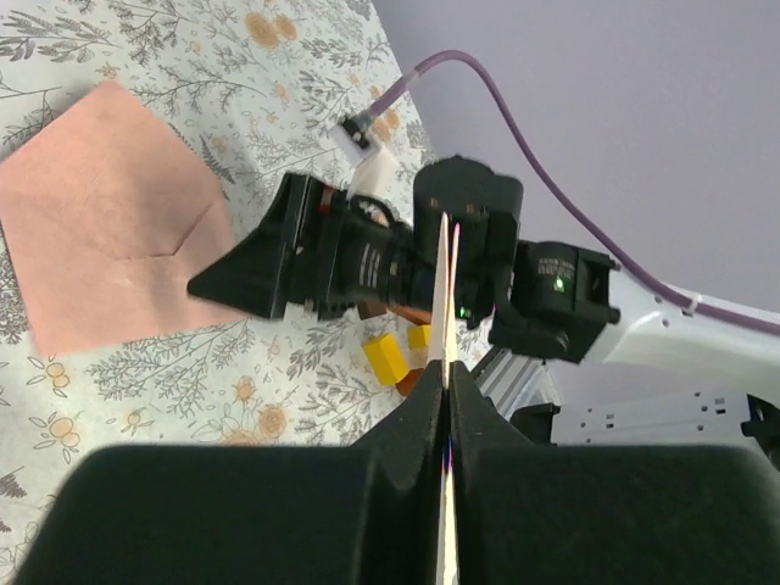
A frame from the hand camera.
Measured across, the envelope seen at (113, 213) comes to 164 millimeters.
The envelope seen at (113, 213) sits 386 millimeters from the camera.
